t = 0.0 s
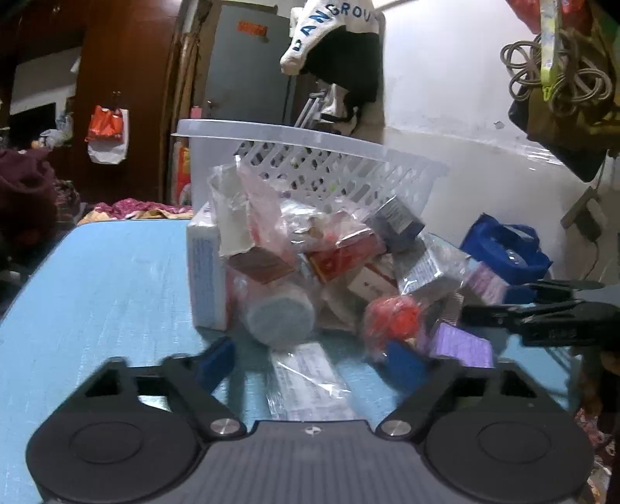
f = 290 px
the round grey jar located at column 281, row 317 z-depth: 16.5 cm
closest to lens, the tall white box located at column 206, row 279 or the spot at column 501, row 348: the tall white box located at column 206, row 279
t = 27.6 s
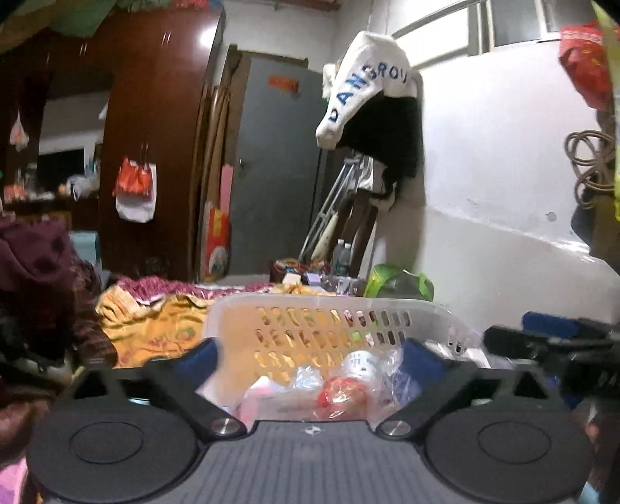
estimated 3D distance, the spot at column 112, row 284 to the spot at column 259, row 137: 180.2 cm
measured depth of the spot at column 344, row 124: 98.0 cm
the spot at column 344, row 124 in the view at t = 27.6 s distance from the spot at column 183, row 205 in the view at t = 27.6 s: 151.2 cm
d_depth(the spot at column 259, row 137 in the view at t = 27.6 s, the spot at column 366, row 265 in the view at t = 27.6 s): 62.5 cm
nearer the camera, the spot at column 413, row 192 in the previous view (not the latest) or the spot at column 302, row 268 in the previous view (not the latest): the spot at column 302, row 268 in the previous view (not the latest)
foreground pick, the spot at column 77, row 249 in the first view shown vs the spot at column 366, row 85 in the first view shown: the spot at column 77, row 249 in the first view shown
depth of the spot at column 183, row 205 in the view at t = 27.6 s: 201.9 cm
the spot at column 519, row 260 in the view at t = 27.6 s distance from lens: 70.7 cm
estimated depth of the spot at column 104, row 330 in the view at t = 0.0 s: 15.8 cm
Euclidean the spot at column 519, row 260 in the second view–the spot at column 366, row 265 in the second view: 100.4 cm
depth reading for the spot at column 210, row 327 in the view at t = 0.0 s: 18.3 cm
